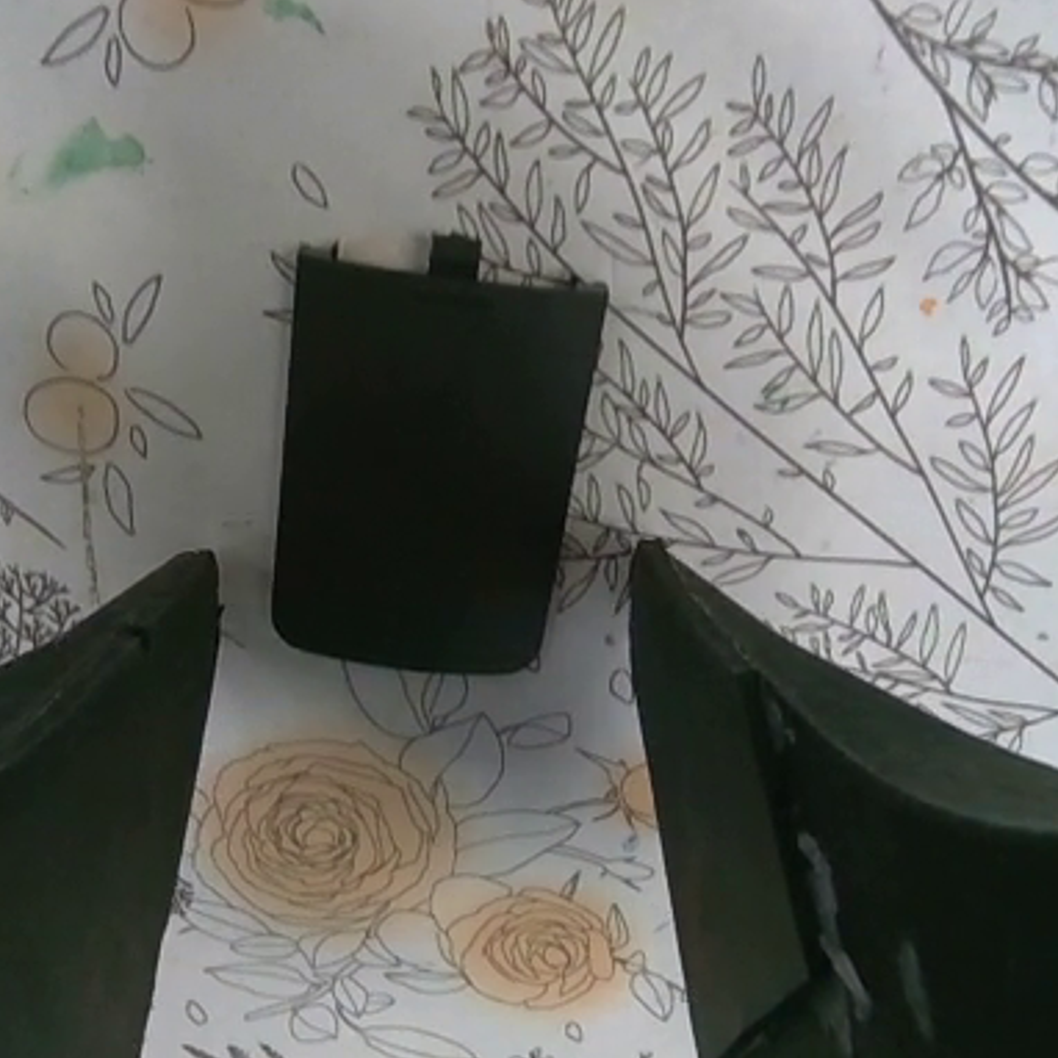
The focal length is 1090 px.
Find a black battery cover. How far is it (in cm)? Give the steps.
Position in the image: (425, 452)
Endpoints: (283, 440), (576, 463)
Size in the image = √((576 − 283)² + (463 − 440)²) = 294 px
Real size ≈ 3.8 cm
Distance = focal length × real size ÷ size in the image = 1090 × 3.8 ÷ 294 = 14.1 cm
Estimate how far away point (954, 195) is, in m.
0.130
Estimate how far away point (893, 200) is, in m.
0.131
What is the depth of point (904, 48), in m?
0.124
